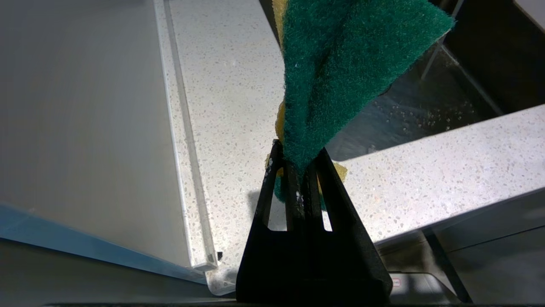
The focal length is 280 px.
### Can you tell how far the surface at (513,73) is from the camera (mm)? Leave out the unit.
590

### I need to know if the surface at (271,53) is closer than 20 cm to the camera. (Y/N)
N

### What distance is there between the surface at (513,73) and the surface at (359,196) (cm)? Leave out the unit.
54.2

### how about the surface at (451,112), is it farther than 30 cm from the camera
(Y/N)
Y

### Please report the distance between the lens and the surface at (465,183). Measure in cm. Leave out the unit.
33.3

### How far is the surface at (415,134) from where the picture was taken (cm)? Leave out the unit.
62.7

